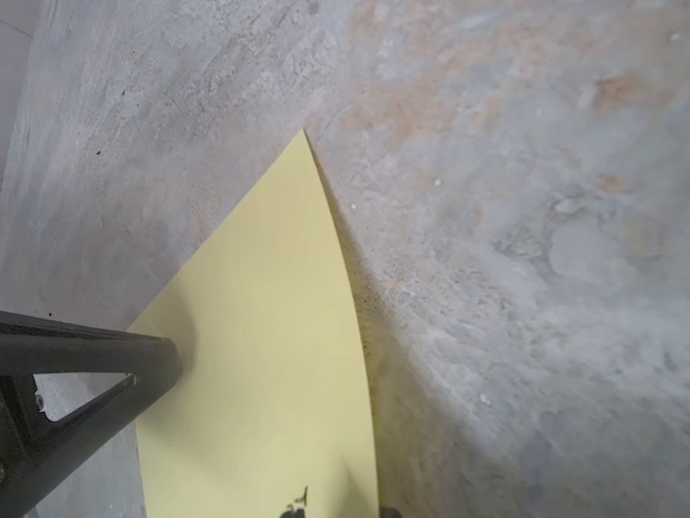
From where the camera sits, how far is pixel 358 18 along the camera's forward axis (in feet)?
0.481

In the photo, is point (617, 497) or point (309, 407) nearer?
point (617, 497)

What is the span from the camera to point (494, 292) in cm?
9.9

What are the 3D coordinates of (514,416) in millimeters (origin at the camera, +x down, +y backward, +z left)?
(34, -91, -39)

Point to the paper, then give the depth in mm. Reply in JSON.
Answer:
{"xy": [266, 351], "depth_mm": 141}

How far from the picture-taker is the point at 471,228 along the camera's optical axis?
0.349 feet

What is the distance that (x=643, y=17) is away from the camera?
9.2 cm

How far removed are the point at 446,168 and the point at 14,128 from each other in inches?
22.07

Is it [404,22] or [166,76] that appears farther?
[166,76]

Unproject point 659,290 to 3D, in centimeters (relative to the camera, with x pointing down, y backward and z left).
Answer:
(0.6, -8.0, -6.1)

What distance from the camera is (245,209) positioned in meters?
0.167

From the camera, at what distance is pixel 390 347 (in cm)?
11.4

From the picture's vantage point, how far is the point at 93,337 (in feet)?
0.504

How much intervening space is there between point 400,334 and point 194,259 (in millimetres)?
113

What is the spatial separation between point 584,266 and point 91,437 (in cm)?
17.9

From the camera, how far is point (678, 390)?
7.5 cm

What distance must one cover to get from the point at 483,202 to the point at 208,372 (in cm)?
12.0

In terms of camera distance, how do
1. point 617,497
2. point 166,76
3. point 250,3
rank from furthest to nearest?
point 166,76, point 250,3, point 617,497
